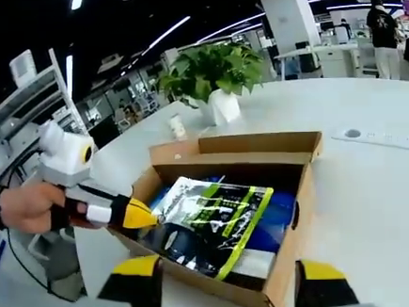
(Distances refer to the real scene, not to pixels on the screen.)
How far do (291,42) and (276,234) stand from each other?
5.73 meters

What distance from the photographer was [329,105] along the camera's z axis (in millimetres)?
517

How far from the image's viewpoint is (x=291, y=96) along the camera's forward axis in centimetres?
72.3

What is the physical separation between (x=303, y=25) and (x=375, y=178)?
18.107ft

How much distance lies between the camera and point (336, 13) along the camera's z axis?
155.82 inches

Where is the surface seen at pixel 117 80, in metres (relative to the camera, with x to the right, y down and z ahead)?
(-2.869, -2.399, 5.760)

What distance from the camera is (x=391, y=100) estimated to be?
0.40m

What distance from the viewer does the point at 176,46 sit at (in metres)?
5.74

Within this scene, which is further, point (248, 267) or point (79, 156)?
point (79, 156)

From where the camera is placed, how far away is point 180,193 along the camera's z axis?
0.28 metres

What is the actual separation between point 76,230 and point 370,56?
131.99 inches

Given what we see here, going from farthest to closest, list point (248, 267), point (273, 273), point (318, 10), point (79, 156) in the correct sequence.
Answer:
1. point (318, 10)
2. point (79, 156)
3. point (248, 267)
4. point (273, 273)

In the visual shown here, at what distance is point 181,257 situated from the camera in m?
0.19

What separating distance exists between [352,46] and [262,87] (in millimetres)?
2428

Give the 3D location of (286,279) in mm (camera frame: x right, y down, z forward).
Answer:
(69, 111, 137)

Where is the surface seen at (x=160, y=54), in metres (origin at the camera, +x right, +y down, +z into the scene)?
(-1.533, -3.295, 5.900)

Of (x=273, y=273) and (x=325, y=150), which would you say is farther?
(x=325, y=150)

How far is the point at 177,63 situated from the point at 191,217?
49.6cm

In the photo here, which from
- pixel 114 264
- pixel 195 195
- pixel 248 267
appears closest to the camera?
pixel 248 267

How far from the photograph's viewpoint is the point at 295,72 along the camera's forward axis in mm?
3876

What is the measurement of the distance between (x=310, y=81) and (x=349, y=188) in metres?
0.79

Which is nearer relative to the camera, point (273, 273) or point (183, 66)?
point (273, 273)

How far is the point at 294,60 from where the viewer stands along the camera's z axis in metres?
3.79
